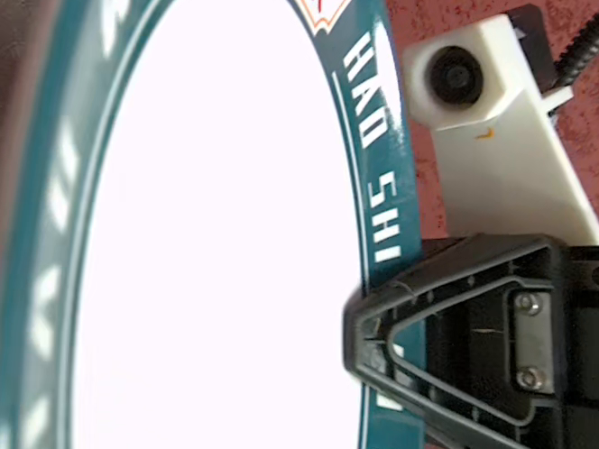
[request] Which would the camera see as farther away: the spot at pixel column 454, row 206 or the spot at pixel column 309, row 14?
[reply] spot at pixel column 454, row 206
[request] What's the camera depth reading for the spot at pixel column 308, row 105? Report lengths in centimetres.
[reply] 14.8
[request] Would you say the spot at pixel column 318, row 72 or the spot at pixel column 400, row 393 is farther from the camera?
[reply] spot at pixel column 400, row 393
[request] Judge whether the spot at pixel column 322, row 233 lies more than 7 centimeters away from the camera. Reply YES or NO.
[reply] YES.
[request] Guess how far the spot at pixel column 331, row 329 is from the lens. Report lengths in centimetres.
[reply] 16.6
